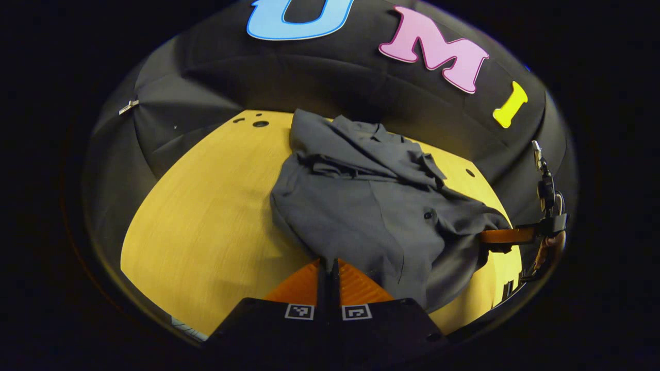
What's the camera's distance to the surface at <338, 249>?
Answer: Approx. 214 mm.
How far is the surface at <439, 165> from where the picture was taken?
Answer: Approx. 489 mm.
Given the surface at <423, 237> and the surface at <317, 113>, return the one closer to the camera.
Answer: The surface at <423, 237>.
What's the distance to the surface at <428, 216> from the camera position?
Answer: Approx. 271 mm.
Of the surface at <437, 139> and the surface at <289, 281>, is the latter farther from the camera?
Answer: No.
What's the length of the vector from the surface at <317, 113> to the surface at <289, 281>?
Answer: Approx. 592 mm.
